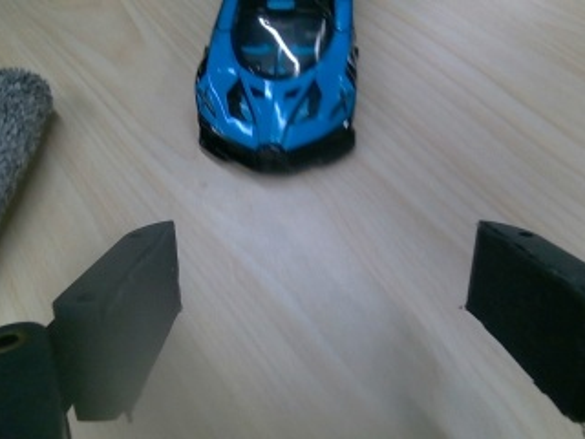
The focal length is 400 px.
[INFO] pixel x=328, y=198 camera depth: 16.0 centimetres
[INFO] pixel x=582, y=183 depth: 15.9 centimetres
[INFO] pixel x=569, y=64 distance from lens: 19.0 centimetres
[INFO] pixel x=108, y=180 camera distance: 16.9 centimetres
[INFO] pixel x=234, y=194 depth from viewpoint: 16.3 centimetres
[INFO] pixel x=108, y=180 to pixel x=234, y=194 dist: 5.6 centimetres
